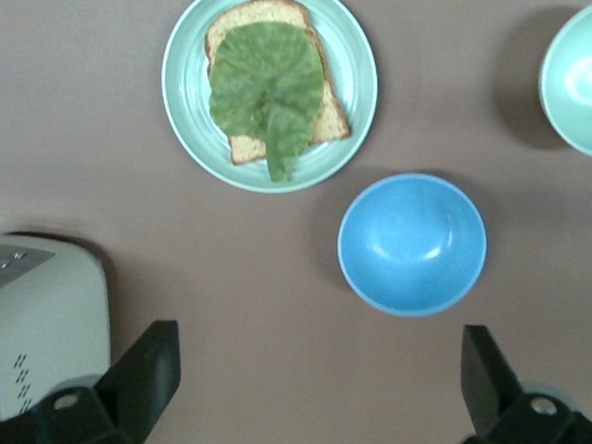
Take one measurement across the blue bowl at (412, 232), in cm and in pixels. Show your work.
True size ≈ 13.4 cm
Opposite edges: (338, 244), (485, 244)
Size in the image = 485 - 338 = 147 px
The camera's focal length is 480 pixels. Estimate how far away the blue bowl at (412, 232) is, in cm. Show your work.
Depth = focal length × true size / size in the image = 480 × 13.4 / 147 = 43.8 cm
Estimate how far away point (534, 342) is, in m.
0.51
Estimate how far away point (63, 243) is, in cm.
47.8
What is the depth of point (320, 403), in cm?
53.2
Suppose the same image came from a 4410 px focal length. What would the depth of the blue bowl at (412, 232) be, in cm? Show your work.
Depth = focal length × true size / size in the image = 4410 × 13.4 / 147 = 402.0 cm
